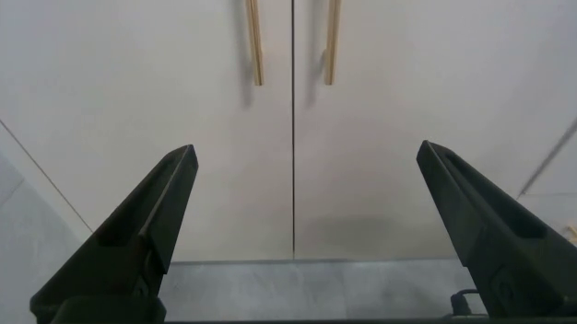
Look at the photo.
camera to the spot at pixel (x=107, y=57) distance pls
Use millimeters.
Maybe 334 mm.
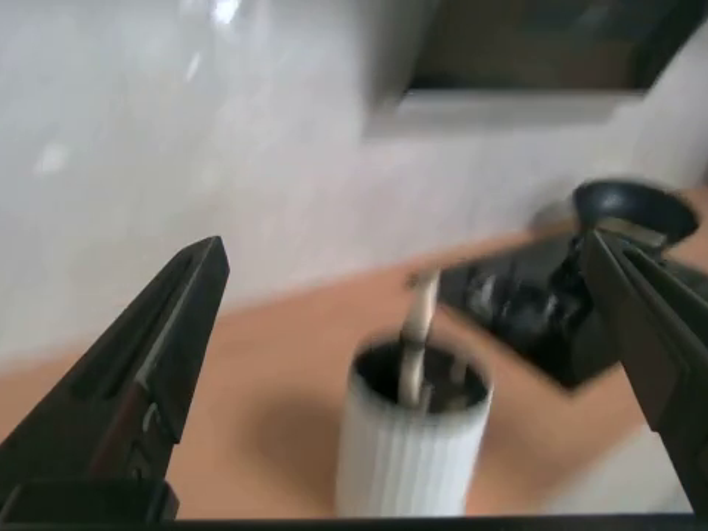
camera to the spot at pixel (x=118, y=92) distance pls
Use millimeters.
Maybe 664 mm.
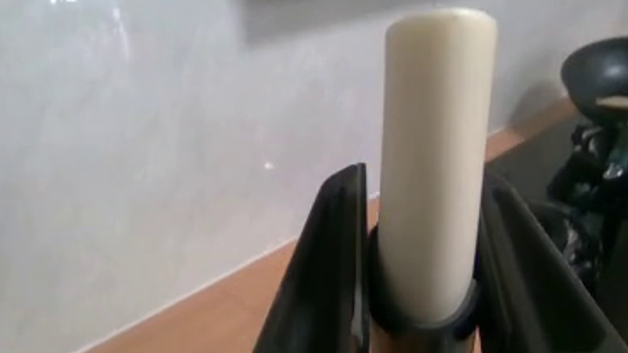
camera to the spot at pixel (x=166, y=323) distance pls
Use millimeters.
Maybe 685 mm.
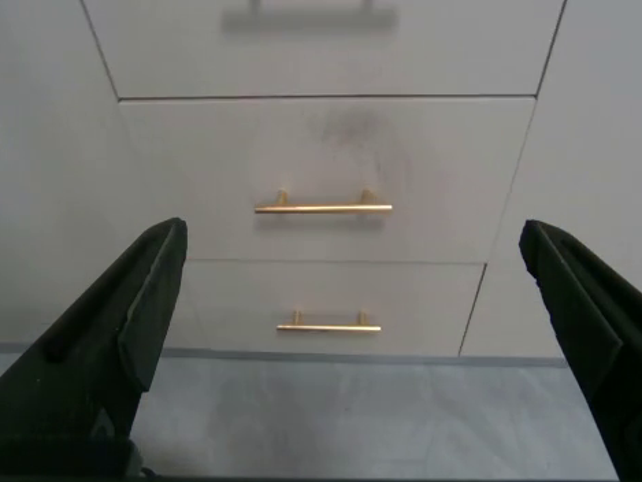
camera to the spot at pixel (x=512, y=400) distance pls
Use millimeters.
Maybe 760 mm.
